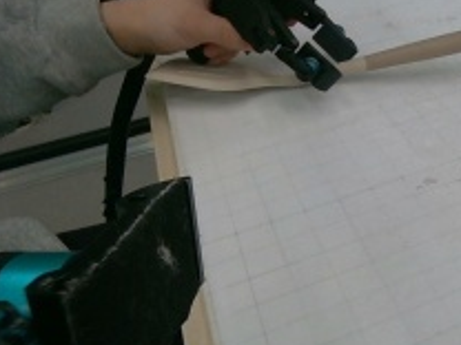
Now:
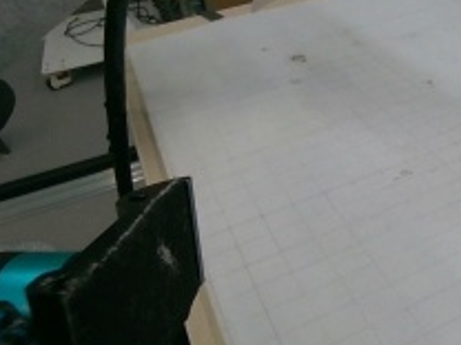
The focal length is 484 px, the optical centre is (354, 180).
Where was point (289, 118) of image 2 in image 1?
[309, 109]
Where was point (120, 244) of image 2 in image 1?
on the gripper
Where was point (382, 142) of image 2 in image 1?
[407, 143]
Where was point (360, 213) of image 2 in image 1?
[375, 225]
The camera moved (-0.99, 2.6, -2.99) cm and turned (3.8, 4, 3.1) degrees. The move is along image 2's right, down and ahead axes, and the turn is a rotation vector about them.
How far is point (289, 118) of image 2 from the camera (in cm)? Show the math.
Same point in image 1: (309, 109)
Lens distortion: small
Corrected for the turn = (309, 109) rotated by (-3.8, -4, -3.1) degrees = (272, 144)
Shift in y = 144 - 118 = 26 px
Pixels from centre = 144 - 180 = -36 px
Depth = (focal length * move down - pixels from centre * move ahead) / shift = (484 * 2.6 - (-36) * (-2.99)) / 26 = (1258.4 - 107.64) / 26 = 1150.76 / 26 = 44.3 cm
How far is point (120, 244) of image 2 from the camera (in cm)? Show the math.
Same point in image 1: it moves with the camera, so can't triangulate
Estimated depth ≈ 7.0 cm
